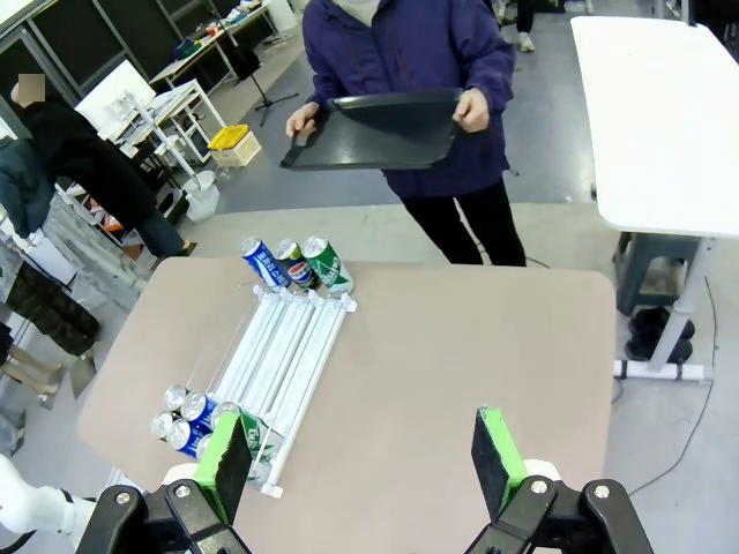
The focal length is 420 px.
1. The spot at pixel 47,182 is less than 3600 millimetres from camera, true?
Yes
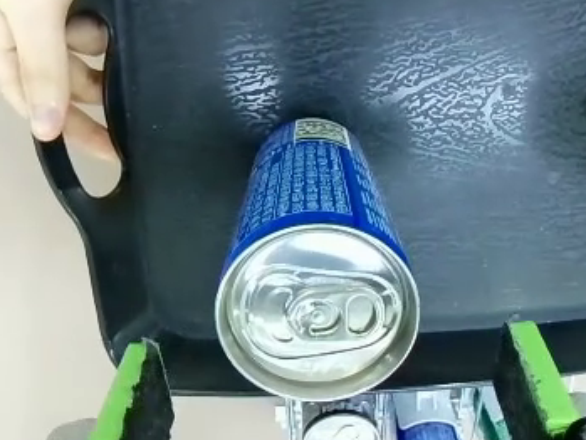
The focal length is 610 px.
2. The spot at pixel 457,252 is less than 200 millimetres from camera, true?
No
